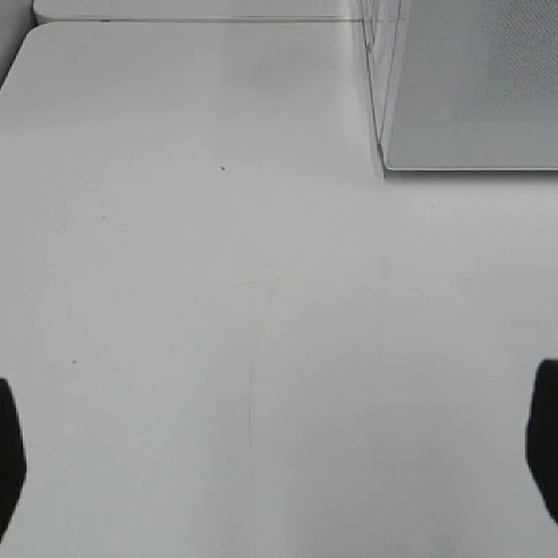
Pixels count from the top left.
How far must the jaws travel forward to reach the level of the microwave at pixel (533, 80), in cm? around 37.3 centimetres
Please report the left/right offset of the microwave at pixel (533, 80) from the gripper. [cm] right: 18.1 centimetres
